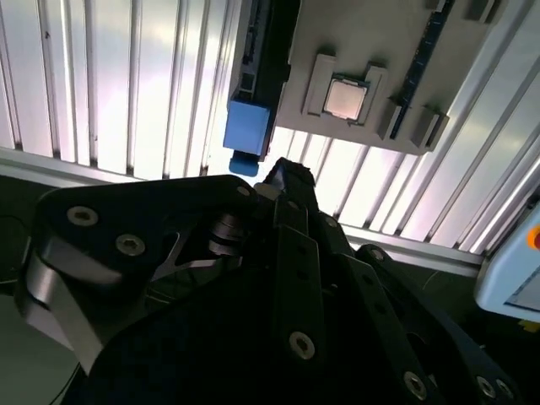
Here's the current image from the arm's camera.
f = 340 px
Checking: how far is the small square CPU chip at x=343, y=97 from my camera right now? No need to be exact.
approximately 31cm

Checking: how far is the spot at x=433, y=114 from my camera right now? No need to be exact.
approximately 30cm

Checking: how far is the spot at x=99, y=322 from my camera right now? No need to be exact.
approximately 7cm

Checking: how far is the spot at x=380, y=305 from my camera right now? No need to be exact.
approximately 9cm

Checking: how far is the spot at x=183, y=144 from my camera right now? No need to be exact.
approximately 36cm

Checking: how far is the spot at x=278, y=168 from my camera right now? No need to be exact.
approximately 16cm

